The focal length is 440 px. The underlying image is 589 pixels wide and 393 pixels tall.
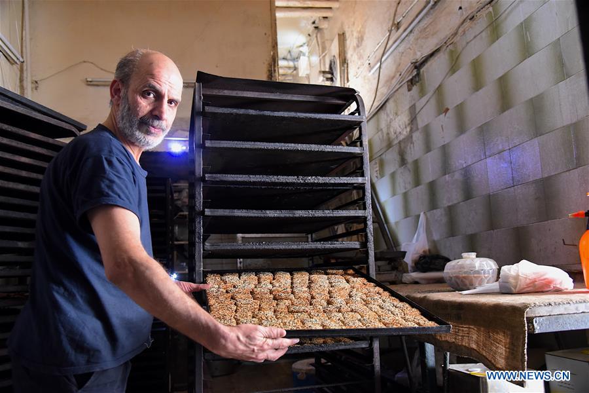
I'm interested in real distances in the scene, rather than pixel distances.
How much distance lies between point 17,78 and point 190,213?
4656 mm

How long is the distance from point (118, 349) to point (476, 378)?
1.63m

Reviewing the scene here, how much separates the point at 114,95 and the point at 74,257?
2.06 ft

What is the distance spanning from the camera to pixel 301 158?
2.29 m

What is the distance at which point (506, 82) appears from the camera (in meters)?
3.28

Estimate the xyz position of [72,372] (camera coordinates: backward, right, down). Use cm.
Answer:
(-129, -65, 51)

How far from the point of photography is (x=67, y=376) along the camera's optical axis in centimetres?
130

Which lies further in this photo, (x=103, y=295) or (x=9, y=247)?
(x=9, y=247)

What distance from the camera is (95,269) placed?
1384mm

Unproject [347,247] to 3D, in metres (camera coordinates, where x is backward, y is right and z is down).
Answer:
(-2.09, 0.25, 0.24)

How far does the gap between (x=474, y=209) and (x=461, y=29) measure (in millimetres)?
1579

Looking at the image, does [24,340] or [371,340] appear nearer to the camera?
[24,340]

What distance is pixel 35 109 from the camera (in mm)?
2457

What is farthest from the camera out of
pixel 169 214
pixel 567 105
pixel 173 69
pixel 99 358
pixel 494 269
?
pixel 169 214

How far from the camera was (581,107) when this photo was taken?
261 cm

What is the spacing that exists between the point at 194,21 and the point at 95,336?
19.1ft

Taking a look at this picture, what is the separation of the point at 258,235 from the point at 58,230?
4726 mm

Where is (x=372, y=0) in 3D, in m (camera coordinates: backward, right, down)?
(-5.91, 1.05, -2.62)

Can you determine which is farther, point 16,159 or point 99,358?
point 16,159

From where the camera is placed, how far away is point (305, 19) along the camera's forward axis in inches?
341

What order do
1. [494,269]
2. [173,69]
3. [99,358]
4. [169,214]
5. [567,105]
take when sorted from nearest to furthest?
[99,358] < [173,69] < [494,269] < [567,105] < [169,214]

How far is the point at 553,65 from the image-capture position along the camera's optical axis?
2828 millimetres

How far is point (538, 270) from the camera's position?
193cm
